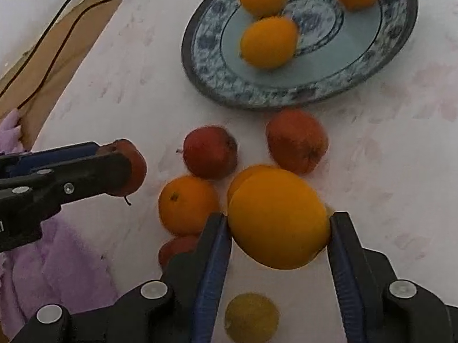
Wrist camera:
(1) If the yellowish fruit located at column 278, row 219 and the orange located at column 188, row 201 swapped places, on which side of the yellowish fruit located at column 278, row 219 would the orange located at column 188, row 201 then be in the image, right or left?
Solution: right
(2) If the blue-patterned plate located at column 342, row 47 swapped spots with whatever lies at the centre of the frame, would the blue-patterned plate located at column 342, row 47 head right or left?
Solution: left
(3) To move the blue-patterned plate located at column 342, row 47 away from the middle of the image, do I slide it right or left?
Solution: right
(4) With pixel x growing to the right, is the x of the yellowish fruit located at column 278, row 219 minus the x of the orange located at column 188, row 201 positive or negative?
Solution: positive
